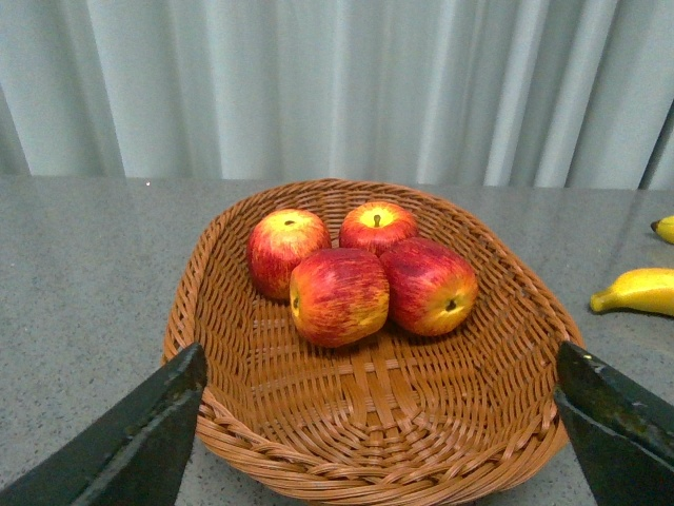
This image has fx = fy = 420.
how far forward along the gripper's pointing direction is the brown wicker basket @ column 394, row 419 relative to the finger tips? Roughly 9.3 cm
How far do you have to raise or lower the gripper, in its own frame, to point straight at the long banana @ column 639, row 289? Down 13.3 cm
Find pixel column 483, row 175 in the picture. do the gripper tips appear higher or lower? Lower
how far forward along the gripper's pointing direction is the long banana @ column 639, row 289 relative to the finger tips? Roughly 22.1 cm
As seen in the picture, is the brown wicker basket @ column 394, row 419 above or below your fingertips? Below
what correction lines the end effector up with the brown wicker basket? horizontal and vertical Right 2.6 cm; down 13.9 cm
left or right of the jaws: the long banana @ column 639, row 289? Right
